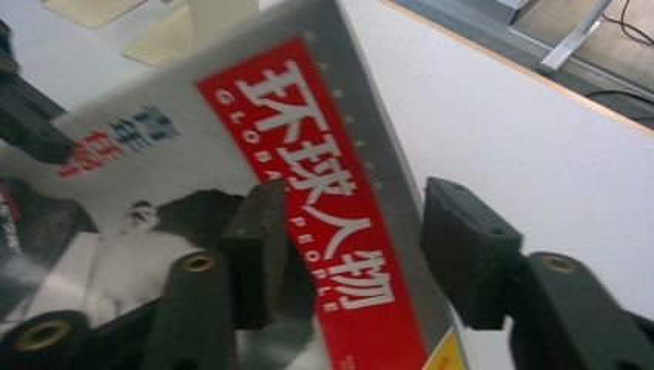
the point at (495, 307) z-depth - 7.3 centimetres.
the point at (599, 195) z-depth - 27.6 centimetres.
the point at (532, 137) z-depth - 30.7 centimetres.
the point at (636, 110) z-depth - 132.8 centimetres.
the point at (212, 224) z-depth - 17.3 centimetres.
the point at (448, 158) z-depth - 28.9 centimetres.
distance the point at (448, 158) to the point at (636, 110) - 155.9 centimetres.
